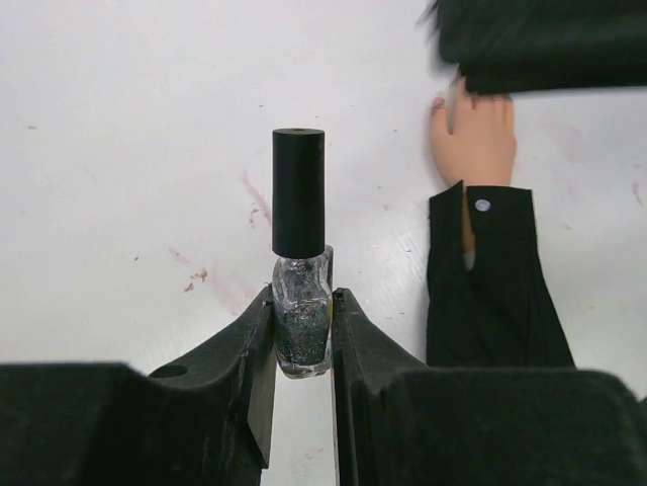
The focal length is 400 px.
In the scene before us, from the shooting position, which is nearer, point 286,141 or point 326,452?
point 286,141

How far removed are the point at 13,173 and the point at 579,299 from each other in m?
0.56

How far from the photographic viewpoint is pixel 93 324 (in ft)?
1.10

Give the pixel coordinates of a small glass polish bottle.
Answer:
(300,309)

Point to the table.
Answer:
[258,199]

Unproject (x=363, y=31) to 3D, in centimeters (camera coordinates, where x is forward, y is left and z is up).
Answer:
(47.0, -4.5, 25.8)

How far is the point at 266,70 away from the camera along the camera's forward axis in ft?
1.44

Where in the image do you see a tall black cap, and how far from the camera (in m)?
(298, 192), 0.109 m

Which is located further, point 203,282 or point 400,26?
point 400,26

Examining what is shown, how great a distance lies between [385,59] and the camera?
458 mm

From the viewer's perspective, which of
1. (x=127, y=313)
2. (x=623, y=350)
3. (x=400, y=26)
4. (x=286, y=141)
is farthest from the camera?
(x=400, y=26)

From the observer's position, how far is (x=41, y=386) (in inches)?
1.24

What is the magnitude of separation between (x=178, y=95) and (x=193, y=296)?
22.0 centimetres

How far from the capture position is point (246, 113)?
417mm

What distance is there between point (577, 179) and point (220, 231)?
1.243 ft

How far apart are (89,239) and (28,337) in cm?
9.4

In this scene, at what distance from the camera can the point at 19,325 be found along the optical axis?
0.33 metres

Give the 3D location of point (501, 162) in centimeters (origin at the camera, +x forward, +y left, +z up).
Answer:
(38.4, -17.2, 8.3)

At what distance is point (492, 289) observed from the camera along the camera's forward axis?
326 mm

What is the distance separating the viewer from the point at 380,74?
0.45 metres
